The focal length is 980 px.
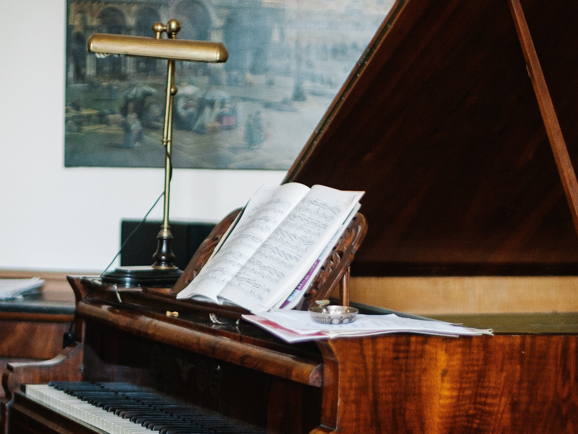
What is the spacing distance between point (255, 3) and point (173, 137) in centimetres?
60

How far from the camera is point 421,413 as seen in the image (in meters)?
1.67

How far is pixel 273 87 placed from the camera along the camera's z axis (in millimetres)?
3770

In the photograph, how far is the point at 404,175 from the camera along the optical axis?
260 centimetres

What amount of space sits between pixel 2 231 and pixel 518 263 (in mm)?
1943

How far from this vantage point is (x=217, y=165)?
12.4 feet

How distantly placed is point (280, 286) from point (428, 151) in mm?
751

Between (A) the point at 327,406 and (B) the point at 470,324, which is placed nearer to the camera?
(A) the point at 327,406

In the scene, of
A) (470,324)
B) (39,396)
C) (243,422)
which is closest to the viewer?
(243,422)

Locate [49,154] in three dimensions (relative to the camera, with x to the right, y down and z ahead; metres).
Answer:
(-0.92, -0.24, 3.78)

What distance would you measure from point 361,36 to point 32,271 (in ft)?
5.09

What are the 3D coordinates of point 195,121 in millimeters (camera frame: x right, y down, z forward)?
(-355, -362, 3761)

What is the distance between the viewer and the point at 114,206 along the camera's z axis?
3.79 meters

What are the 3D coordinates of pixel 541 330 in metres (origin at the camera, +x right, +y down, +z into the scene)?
(0.77, 0.35, 3.02)

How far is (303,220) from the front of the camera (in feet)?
6.71

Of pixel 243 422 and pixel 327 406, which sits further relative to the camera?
pixel 243 422

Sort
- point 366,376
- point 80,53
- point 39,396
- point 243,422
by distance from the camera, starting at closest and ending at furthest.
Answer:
point 366,376, point 243,422, point 39,396, point 80,53

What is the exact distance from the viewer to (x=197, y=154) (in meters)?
3.77

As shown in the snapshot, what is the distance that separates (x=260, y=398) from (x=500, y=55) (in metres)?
0.96

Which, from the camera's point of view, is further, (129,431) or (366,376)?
(129,431)

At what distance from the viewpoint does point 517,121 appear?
2496 millimetres

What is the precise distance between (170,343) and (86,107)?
1.93 metres

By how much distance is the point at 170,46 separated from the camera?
2717 mm
